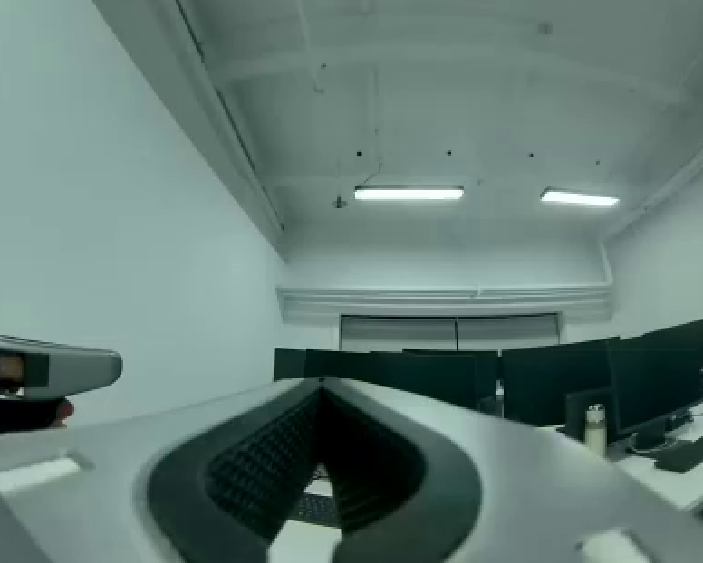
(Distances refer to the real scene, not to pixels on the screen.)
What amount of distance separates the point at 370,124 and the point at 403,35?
100.4 cm

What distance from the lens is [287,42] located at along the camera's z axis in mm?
1781

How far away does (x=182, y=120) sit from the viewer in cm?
175.5

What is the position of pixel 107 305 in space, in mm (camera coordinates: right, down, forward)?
(-1123, 146, 1002)

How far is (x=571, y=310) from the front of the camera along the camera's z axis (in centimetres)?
406.8

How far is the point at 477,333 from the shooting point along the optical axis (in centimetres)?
418.5

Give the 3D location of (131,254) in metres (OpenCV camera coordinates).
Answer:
(-1.132, -0.112, 1.154)

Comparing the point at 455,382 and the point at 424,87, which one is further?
the point at 424,87

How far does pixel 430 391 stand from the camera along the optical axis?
2.683 ft

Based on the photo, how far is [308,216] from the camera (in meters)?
4.220

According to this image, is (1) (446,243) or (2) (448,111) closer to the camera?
(2) (448,111)

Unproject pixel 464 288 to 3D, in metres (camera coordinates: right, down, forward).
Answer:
(1.541, 0.119, 3.670)

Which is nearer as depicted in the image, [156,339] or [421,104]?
[156,339]

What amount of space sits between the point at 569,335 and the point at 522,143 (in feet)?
10.483

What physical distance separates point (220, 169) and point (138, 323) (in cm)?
185.1

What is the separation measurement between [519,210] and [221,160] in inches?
163.85

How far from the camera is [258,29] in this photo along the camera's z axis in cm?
165.1

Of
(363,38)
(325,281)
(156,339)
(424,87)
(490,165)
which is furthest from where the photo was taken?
(325,281)

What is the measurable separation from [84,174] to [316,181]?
275.1 cm

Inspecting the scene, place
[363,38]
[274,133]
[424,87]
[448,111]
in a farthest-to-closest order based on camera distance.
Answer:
[274,133] → [448,111] → [424,87] → [363,38]

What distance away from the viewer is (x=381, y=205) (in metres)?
3.887

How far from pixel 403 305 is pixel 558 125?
9.732 feet

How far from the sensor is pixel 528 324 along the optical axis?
4.168m
